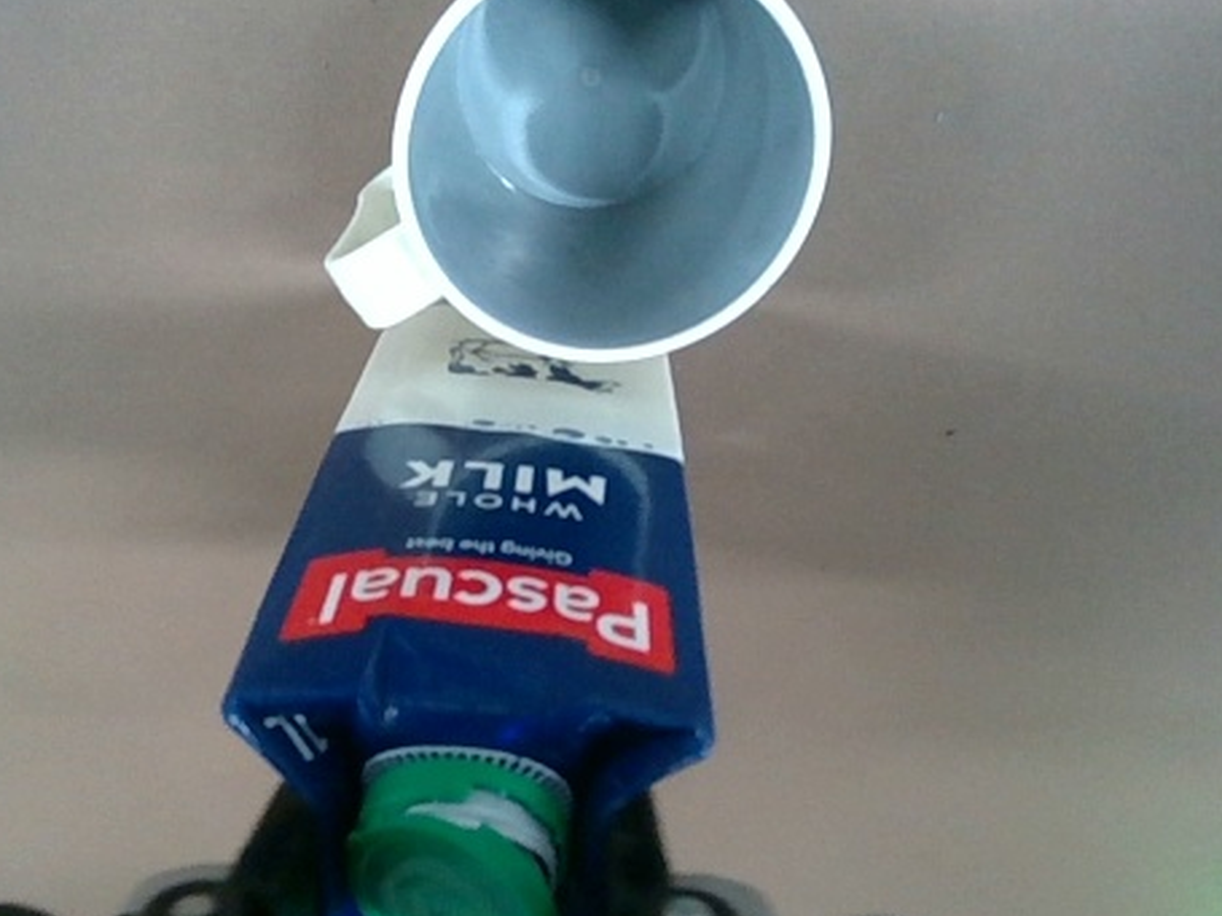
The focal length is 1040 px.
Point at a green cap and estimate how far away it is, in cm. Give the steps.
Pixel: (455, 847)
Opposite edges: (354, 896), (550, 885)
Apparent span = sqrt((550 - 354)^2 + (896 - 885)^2) = 196 px
Real span: about 2.6 cm
Distance from the camera = focal length * real span / apparent span = 1040 * 2.6 / 196 = 13.8 cm
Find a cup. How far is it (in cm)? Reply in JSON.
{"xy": [605, 181], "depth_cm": 28.9}
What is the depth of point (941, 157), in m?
0.29
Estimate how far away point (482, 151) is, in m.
0.28
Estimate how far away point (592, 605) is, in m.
0.15
